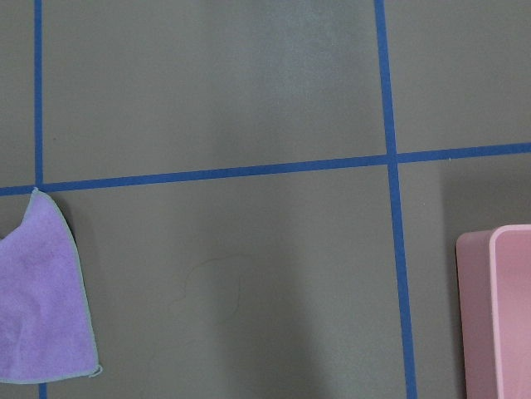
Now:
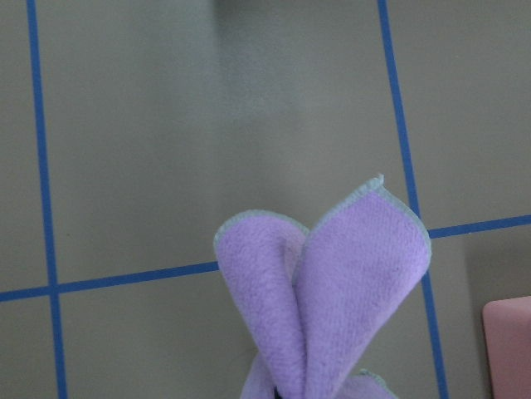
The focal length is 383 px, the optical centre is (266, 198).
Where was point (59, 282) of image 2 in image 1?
[44, 181]
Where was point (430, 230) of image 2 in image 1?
[405, 154]
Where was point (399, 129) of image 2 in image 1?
[381, 46]
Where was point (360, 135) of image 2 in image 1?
[338, 53]
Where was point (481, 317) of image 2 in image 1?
[454, 250]
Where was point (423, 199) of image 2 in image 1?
[400, 121]
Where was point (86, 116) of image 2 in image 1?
[79, 31]
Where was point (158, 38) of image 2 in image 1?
out of view
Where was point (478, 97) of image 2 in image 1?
[473, 14]
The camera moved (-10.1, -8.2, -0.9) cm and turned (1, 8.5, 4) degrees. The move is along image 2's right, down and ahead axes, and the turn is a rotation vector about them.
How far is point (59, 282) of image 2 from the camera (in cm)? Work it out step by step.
In image 1: (44, 181)
Lens distortion: small
Without the rotation = (44, 181) rotated by (-1, -8.5, -4) degrees = (-40, 206)
Disparity in x = -40 - 59 = -99 px
Pixels from centre = -40 - 266 = -306 px
Depth = (focal length × move right - pixels from centre × move ahead) / disparity = (383 × (-10.1) - (-306) × (-0.9)) / (-99) = (-3868.3 - 275.4) / (-99) = -4143.7 / (-99) = 41.9 cm
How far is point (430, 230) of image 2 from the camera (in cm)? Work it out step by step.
In image 1: (405, 154)
Lens distortion: small
Without the rotation = (405, 154) rotated by (-1, -8.5, -4) degrees = (340, 155)
Disparity in x = 340 - 430 = -90 px
Pixels from centre = 340 - 266 = 74 px
Depth = (focal length × move right - pixels from centre × move ahead) / disparity = (383 × (-10.1) - 74 × (-0.9)) / (-90) = (-3868.3 - (-66.6)) / (-90) = -3801.7 / (-90) = 42.2 cm
